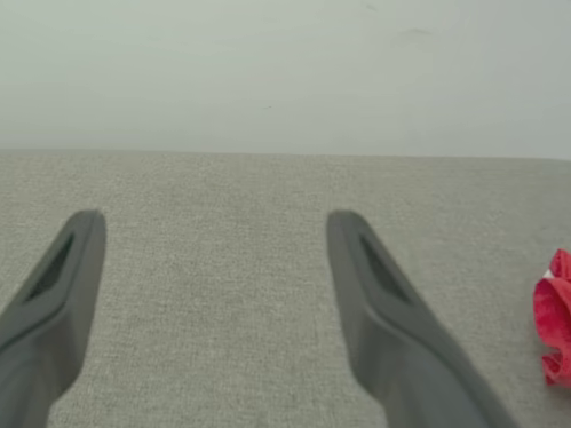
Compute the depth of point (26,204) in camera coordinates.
0.427 meters

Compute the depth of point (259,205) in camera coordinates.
0.434 meters

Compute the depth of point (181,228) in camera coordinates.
0.404 meters

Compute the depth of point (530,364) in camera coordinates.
0.316 meters

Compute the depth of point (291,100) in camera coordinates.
0.662 meters

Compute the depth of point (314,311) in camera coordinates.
0.336 meters

